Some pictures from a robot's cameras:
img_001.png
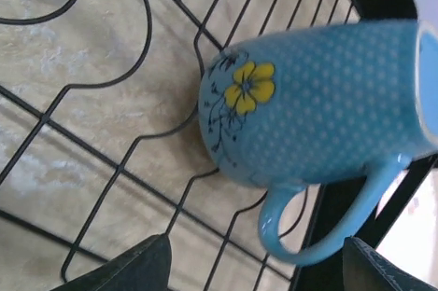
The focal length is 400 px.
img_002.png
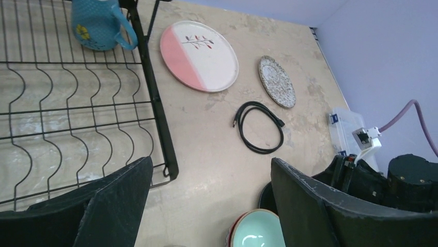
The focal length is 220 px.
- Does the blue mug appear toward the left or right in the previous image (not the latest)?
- Right
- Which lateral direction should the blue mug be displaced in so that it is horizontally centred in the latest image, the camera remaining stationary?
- Right
